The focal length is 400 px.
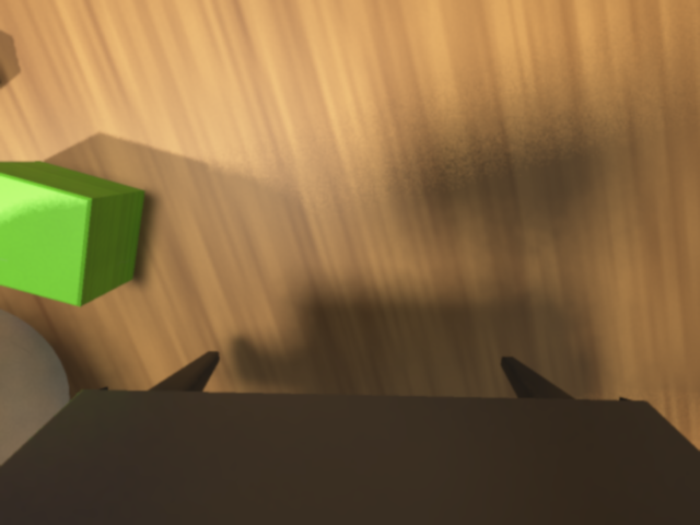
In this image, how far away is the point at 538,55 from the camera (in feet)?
0.36

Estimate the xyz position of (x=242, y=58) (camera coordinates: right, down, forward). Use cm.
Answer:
(-3.0, -5.7, 11.3)

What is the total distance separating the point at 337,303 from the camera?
0.13 m

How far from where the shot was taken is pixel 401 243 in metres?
0.12

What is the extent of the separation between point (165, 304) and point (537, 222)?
0.12 m

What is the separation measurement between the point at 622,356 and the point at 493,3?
0.11m

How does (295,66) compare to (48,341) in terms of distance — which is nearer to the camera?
(295,66)

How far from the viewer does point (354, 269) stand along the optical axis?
0.13 meters

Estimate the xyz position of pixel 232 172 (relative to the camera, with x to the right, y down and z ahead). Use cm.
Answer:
(-3.5, -2.7, 12.1)

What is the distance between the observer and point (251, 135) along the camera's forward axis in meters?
0.12

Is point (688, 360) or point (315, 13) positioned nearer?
point (315, 13)

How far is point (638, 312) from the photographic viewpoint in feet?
0.41

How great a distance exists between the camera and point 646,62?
10.8cm

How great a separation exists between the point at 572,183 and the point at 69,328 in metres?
0.17

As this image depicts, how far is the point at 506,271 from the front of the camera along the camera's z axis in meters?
0.12

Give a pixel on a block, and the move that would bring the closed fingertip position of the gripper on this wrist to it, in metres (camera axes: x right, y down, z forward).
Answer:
[66, 232], offset (-0.074, -0.036, -0.018)

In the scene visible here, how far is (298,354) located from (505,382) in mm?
70
